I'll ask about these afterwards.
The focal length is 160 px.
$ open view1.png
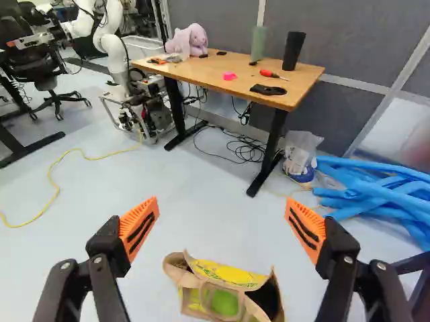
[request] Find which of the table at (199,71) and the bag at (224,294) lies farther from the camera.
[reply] The table.
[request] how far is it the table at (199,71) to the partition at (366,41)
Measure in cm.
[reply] 89.0 cm.
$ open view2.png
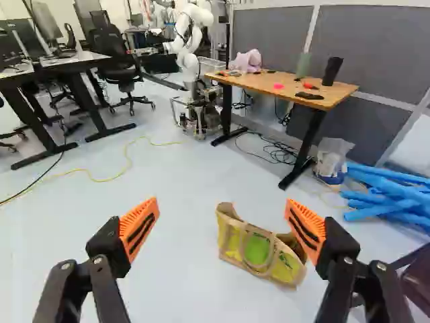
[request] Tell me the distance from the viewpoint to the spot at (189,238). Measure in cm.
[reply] 101.7 cm.
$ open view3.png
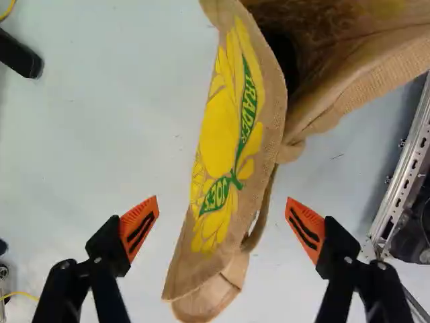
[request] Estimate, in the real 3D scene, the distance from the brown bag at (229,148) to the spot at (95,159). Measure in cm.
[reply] 46.0 cm.
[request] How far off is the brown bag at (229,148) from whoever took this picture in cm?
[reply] 27.6 cm.
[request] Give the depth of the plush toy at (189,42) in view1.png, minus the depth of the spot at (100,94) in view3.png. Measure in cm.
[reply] 54.0 cm.
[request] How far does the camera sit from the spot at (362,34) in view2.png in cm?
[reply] 100.6 cm.
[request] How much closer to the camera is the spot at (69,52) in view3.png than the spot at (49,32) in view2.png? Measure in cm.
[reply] 106.0 cm.
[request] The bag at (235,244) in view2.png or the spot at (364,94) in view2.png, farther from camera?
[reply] The spot at (364,94) in view2.png.
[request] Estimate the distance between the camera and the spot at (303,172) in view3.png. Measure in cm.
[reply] 46.0 cm.
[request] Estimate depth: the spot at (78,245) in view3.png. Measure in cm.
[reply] 63.3 cm.
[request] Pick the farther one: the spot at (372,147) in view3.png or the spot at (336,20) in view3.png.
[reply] The spot at (372,147) in view3.png.
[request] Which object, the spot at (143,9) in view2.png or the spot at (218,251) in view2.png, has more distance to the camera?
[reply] The spot at (143,9) in view2.png.
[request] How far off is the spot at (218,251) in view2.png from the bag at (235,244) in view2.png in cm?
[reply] 15.7 cm.
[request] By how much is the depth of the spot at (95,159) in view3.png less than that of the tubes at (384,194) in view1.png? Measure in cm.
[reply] 32.7 cm.
